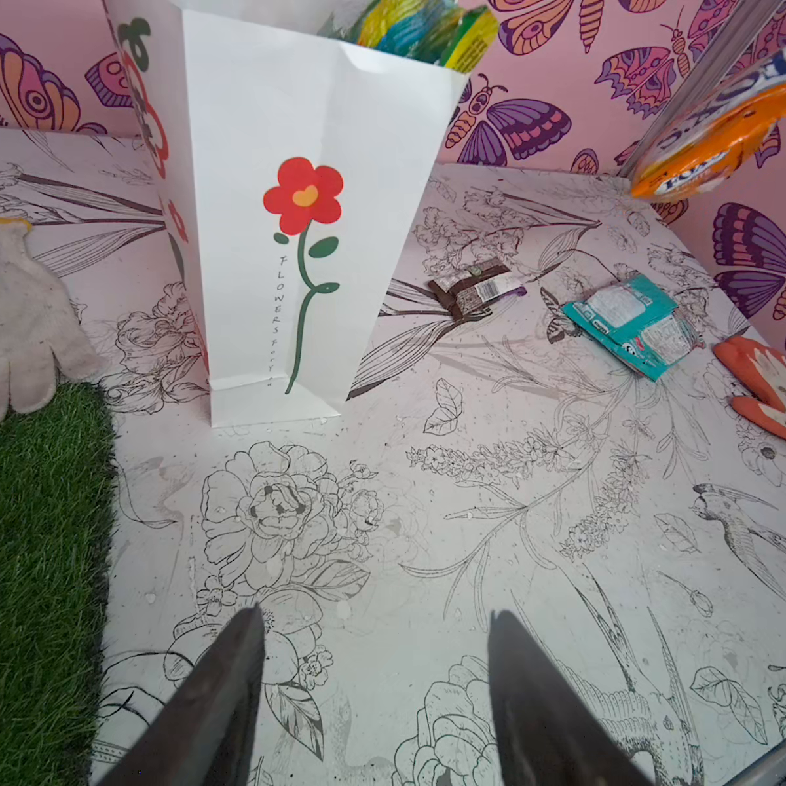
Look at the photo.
Operator: Should the robot shift its gripper right or left to make more space between the gripper and the white paper bag at (291, 126)?
Robot: Right.
Operator: Does 0.083m of forward motion undershoot the white paper bag at (291, 126), in terms of where the gripper's fingertips end up? Write 1 for yes and 0 for no.
Robot: 1
